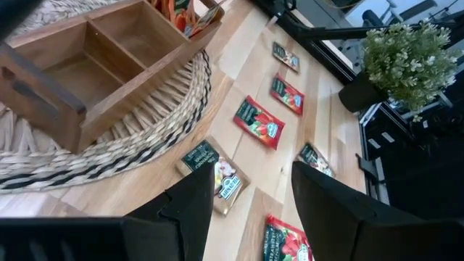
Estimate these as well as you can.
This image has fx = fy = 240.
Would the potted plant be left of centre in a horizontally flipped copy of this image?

Yes.

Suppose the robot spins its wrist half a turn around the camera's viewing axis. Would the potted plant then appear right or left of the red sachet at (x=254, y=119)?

Left.

